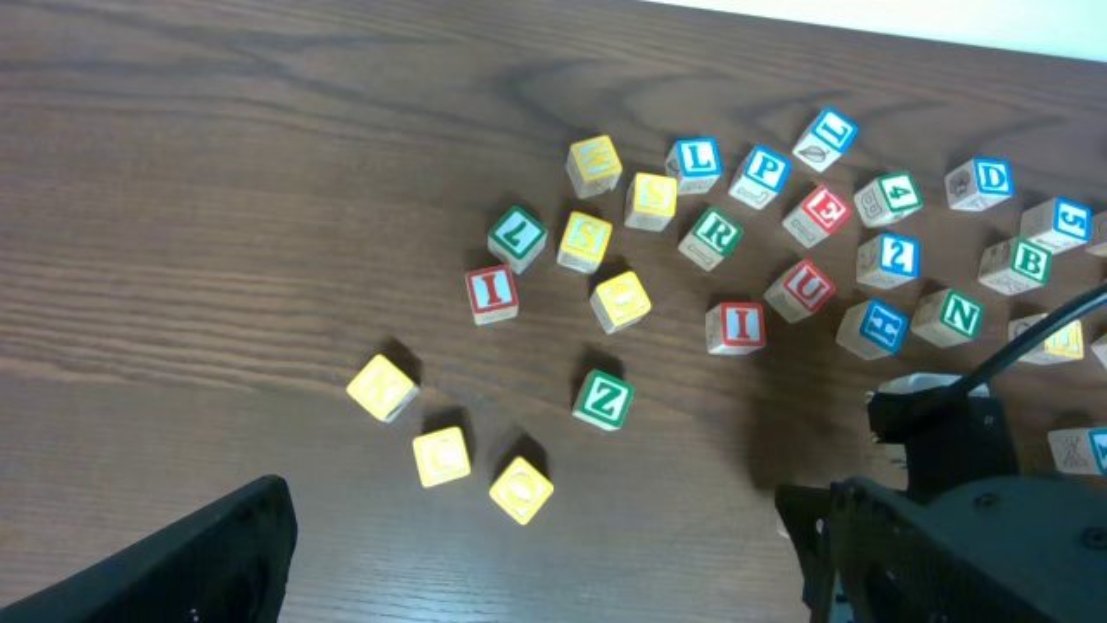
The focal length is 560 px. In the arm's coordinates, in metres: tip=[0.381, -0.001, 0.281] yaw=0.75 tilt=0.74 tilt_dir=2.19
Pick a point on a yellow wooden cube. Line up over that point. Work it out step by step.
Yellow wooden cube: at (521, 492)
Going straight down, the gripper lands at: (504, 482)
Gap right in the picture ≈ 0.011 m
Gap up in the picture ≈ -0.006 m
Picture right, in the arm's axes = (cos(yaw), sin(yaw)) = (cos(0.75), sin(0.75)) = (0.732, 0.682)
Picture up, in the arm's axes = (-sin(yaw), cos(yaw)) = (-0.682, 0.732)
Move = gap right · picture right + gap up · picture up = 0.011 · (0.732, 0.682) + (-0.006) · (-0.682, 0.732) = (0.012, 0.003) m
Target = tip + move = (0.381, -0.001) + (0.012, 0.003) = (0.393, 0.002) m
Length of the move = √(0.012² + 0.003²) = 0.012 m
Lined up already (within 0.02 m)? 0.012 < 0.02, so yes
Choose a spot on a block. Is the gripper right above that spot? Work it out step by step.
Block: at (827, 137)
Going straight down, the gripper lands at: (504, 482)
Gap right in the picture ≈ 0.237 m
Gap up in the picture ≈ 0.252 m
Picture right, in the arm's axes = (cos(yaw), sin(yaw)) = (cos(0.75), sin(0.75)) = (0.732, 0.682)
Picture up, in the arm's axes = (-sin(yaw), cos(yaw)) = (-0.682, 0.732)
Move = gap right · picture right + gap up · picture up = 0.237 · (0.732, 0.682) + 0.252 · (-0.682, 0.732) = (0.002, 0.346) m
Target = tip + move = (0.381, -0.001) + (0.002, 0.346) = (0.383, 0.345) m
Length of the move = √(0.002² + 0.346²) = 0.346 m
Lined up (within 0.02 m)? 0.346 ≥ 0.02, so no
